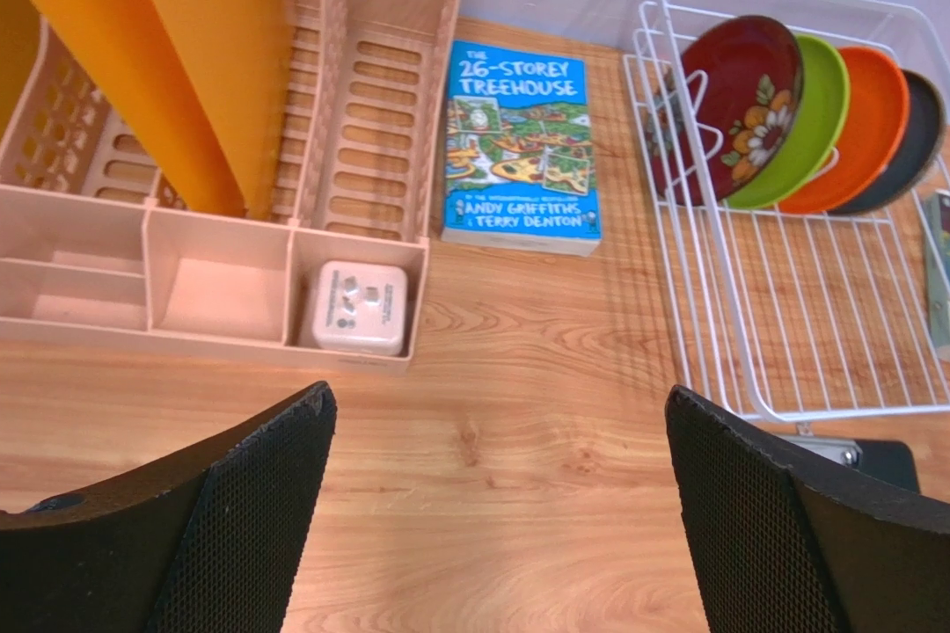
(1) In which lateral direction, left or right, does the peach file holder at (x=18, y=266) sit relative to the gripper?
Solution: left
(2) how much further forward from the jaw tips to the peach file holder
Answer in mm. Roughly is fine. Leave out the unit.
Solution: 152
(3) Is the blue book at (x=522, y=199) left or right of the gripper, and by how much? Answer in mm. Roughly is fine. Leave out the unit. Count right as positive.
Solution: +16
(4) How far ahead, along the approach direction, is the blue book at (x=522, y=199) from the gripper fingers? Answer in mm. Roughly is fine. Leave out the unit.
Solution: 302
